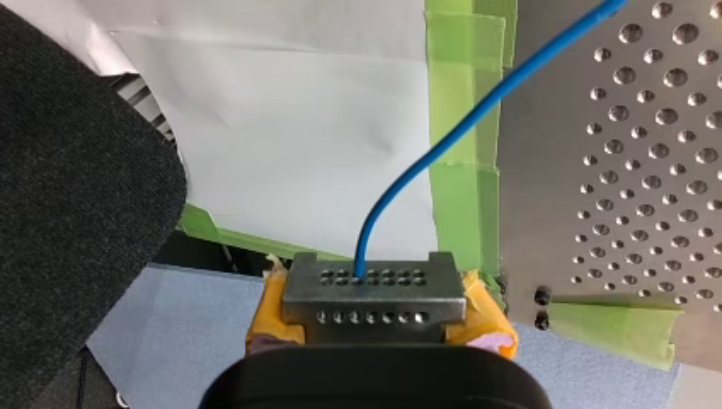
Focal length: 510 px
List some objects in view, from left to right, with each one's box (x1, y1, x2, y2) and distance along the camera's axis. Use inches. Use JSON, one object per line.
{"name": "white paper sheet", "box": [0, 0, 135, 75], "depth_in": 15.9}
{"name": "black fabric chair", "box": [0, 5, 186, 409], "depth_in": 16.3}
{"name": "white paper sheet", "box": [116, 32, 436, 259], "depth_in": 14.8}
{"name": "perforated metal plate", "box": [501, 0, 722, 370], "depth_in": 10.5}

